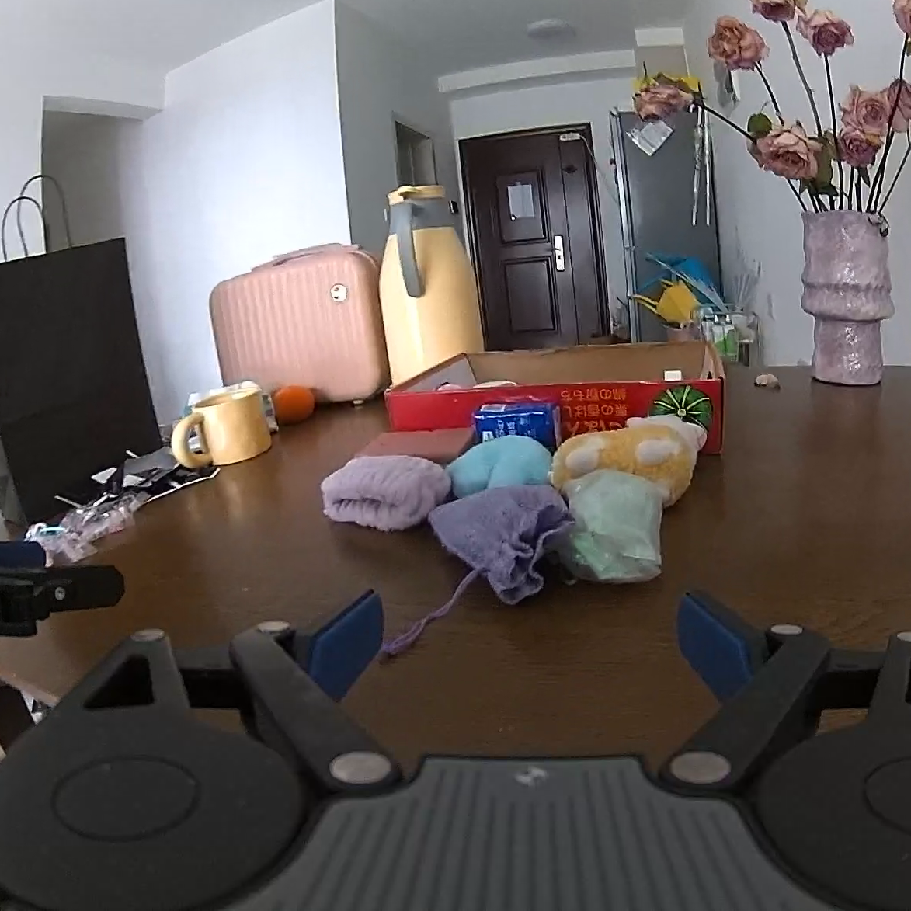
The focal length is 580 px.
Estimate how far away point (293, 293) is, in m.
0.784
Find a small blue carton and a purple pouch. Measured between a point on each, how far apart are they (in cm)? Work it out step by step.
Small blue carton: pixel (517, 426), depth ≈ 50.1 cm
Purple pouch: pixel (505, 539), depth ≈ 30.6 cm
Gap in the image plane ≈ 7.2 cm
Depth gap = 50.1 − 30.6 = 19.5 cm
Total distance = √(gap in the image plane² + depth gap²) = √(7.2² + 19.5²) = 20.8 cm
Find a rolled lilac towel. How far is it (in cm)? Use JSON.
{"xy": [383, 494], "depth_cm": 40.1}
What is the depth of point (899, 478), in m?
0.405
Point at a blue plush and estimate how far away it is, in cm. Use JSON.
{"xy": [502, 467], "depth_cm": 43.8}
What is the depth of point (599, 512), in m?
0.307
